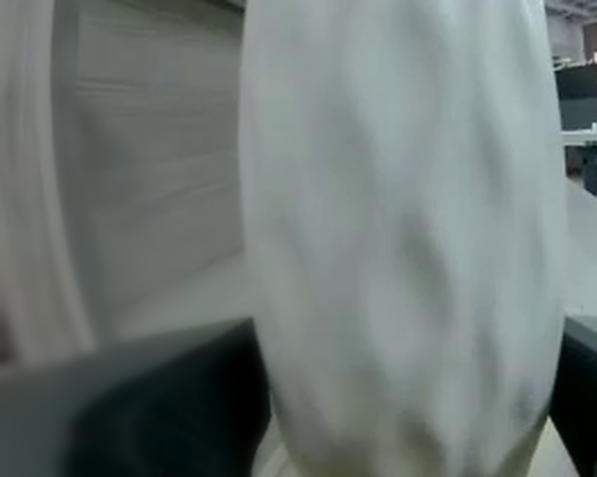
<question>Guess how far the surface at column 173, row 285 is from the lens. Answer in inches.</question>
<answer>around 13.4 inches</answer>
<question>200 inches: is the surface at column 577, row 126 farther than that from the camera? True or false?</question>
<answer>false</answer>
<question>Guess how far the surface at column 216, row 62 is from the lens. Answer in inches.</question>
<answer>around 13.7 inches</answer>
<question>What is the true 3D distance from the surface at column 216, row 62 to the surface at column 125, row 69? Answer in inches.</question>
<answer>around 4.5 inches</answer>
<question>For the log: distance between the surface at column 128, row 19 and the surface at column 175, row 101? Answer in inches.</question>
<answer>around 3.3 inches</answer>
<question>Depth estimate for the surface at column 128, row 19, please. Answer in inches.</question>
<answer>around 9.8 inches</answer>
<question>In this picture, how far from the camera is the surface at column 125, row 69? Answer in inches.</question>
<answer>around 10.3 inches</answer>
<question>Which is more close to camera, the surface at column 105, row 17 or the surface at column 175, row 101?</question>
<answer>the surface at column 105, row 17</answer>
